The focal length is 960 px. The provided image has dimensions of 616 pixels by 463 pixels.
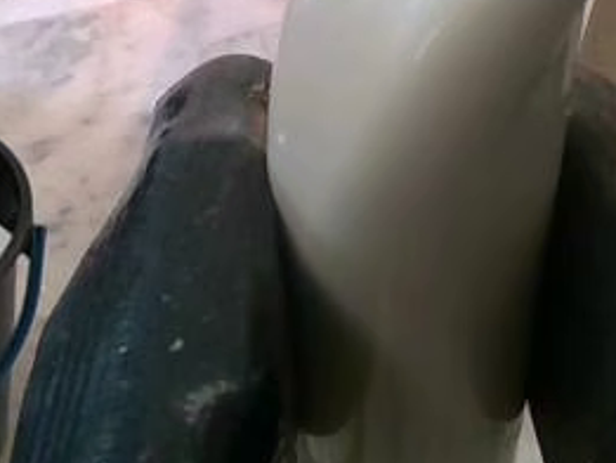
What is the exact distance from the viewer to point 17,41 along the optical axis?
4.558 ft

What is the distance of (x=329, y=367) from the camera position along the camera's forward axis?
72 millimetres

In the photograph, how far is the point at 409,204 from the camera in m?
0.061

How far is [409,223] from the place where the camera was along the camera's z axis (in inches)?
2.43

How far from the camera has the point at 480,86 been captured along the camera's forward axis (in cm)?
5.6

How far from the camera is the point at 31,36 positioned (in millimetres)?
1399

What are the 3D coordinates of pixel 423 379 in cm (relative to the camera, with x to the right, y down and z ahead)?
(0.8, 1.1, 7.2)

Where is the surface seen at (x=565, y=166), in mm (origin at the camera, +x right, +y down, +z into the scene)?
(19, -5, 70)

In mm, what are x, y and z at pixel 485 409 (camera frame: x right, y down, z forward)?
(14, 14, 78)

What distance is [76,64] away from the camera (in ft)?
4.456

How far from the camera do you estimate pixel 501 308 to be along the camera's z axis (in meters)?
0.069

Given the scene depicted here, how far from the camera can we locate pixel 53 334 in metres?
0.061

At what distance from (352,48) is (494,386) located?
1.20 inches
